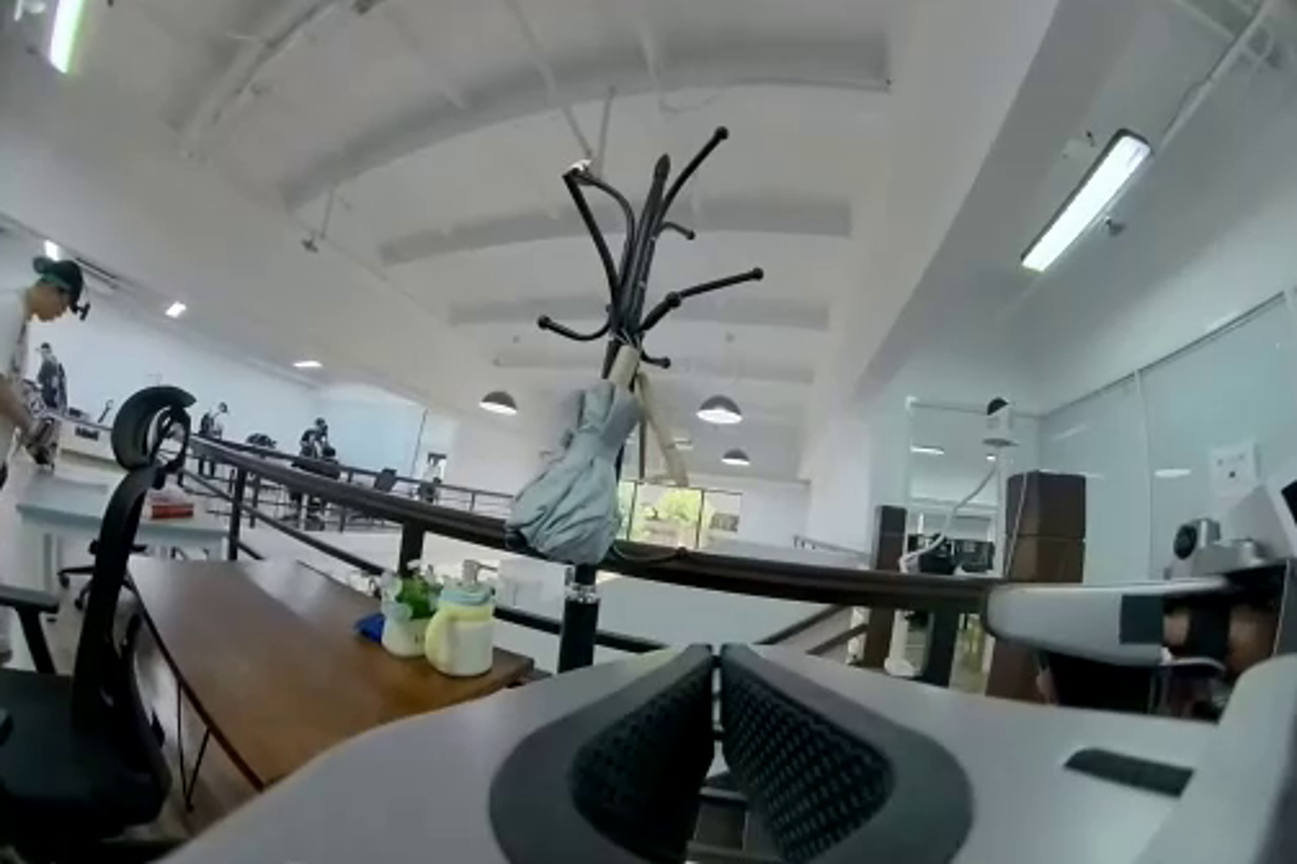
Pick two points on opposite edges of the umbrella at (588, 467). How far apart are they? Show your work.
Actual size ≈ 21.6 cm
Edge pixels: (544, 557), (628, 389)
Size in the image = sqrt((628 - 544)^2 + (557 - 389)^2) = 188 px
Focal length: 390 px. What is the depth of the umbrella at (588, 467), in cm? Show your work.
Depth = focal length * actual size / size in the image = 390 * 21.6 / 188 = 44.8 cm
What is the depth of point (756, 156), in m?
2.336
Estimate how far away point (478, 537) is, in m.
0.918
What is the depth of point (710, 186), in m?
2.680
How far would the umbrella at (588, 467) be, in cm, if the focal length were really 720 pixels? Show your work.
Depth = focal length * actual size / size in the image = 720 * 21.6 / 188 = 82.7 cm
